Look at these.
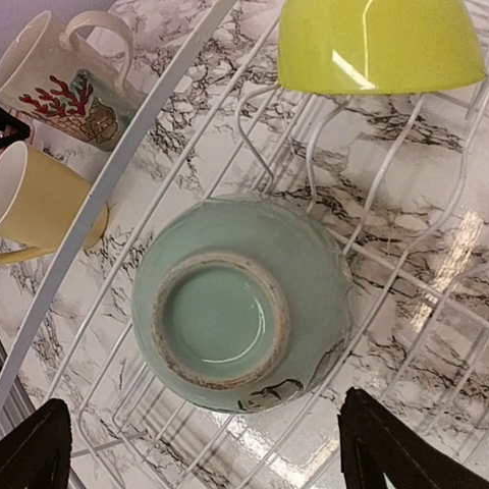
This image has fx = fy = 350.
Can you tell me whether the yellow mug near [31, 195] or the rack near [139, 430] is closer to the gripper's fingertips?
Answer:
rack
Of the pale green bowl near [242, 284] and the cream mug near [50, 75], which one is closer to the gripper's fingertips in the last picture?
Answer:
pale green bowl
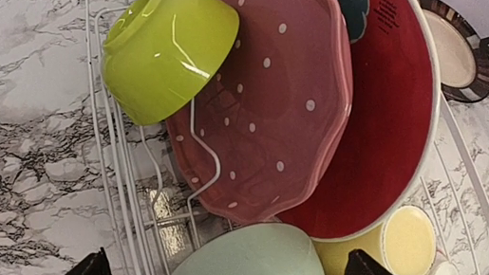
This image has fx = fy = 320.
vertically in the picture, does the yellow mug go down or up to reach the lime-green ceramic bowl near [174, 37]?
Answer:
up
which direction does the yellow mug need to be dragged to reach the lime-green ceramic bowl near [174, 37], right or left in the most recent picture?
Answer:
left
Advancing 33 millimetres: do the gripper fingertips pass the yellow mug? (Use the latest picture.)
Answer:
no
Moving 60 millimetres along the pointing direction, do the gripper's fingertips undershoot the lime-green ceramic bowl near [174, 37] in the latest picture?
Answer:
yes
